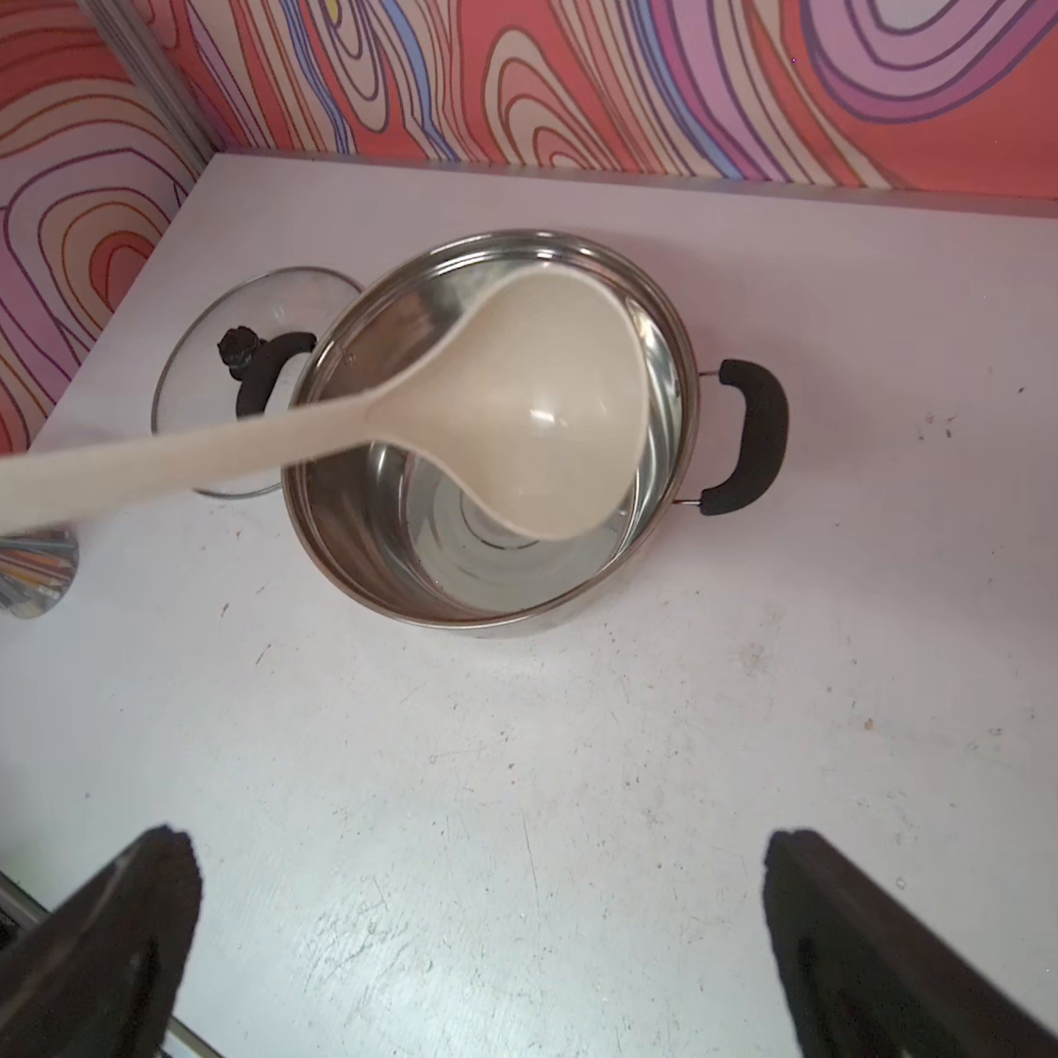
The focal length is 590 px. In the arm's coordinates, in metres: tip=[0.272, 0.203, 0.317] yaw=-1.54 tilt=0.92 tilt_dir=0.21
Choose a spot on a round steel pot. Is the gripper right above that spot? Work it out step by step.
Round steel pot: at (398, 538)
Spot straight below the gripper: (606, 836)
Offset right in the image ≈ -0.146 m
Offset up in the image ≈ 0.197 m
Image right, in the arm's axes = (cos(yaw), sin(yaw)) = (cos(-1.54), sin(-1.54)) = (0.031, -1.000)
Image up, in the arm's axes = (-sin(yaw), cos(yaw)) = (1.000, 0.031)
Move = offset right × image right + offset up × image up = -0.146 × (0.031, -1.000) + 0.197 × (1.000, 0.031) = (0.192, 0.152) m
Goal = tip + move = (0.272, 0.203) + (0.192, 0.152) = (0.464, 0.355) m
Distance to move = √(0.192² + 0.152²) = 0.245 m
Lined up (within 0.02 m)? 0.245 ≥ 0.02, so no
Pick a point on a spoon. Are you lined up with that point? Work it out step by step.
Spoon: at (522, 402)
Spot straight below the gripper: (606, 836)
Offset right in the image ≈ -0.009 m
Offset up in the image ≈ 0.142 m
Image right, in the arm's axes = (cos(yaw), sin(yaw)) = (cos(-1.54), sin(-1.54)) = (0.031, -1.000)
Image up, in the arm's axes = (-sin(yaw), cos(yaw)) = (1.000, 0.031)
Move = offset right × image right + offset up × image up = -0.009 × (0.031, -1.000) + 0.142 × (1.000, 0.031) = (0.142, 0.013) m
Goal = tip + move = (0.272, 0.203) + (0.142, 0.013) = (0.414, 0.216) m
Distance to move = √(0.142² + 0.013²) = 0.143 m
Lined up (within 0.02 m)? 0.143 ≥ 0.02, so no
